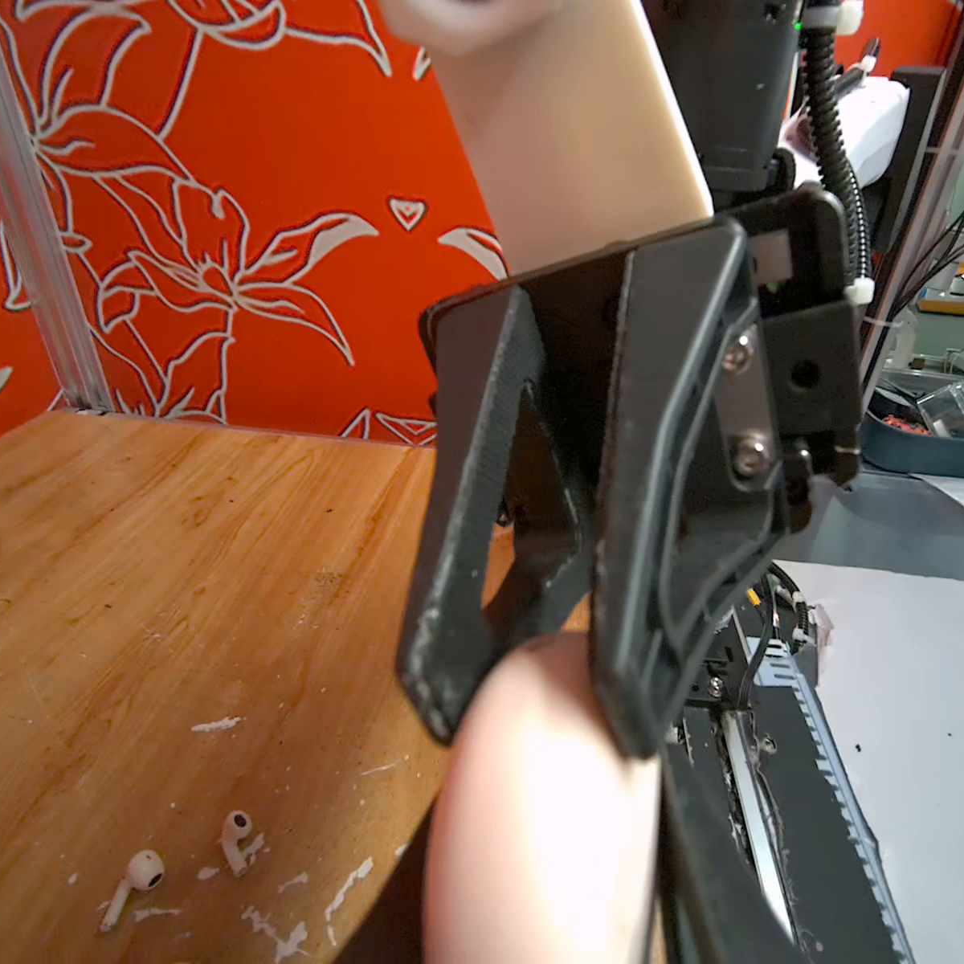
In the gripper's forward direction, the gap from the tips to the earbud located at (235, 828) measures 12.3 centimeters.
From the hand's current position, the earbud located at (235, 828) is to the left.
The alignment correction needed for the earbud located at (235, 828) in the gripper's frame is 18.5 centimeters left and 22.0 centimeters down.
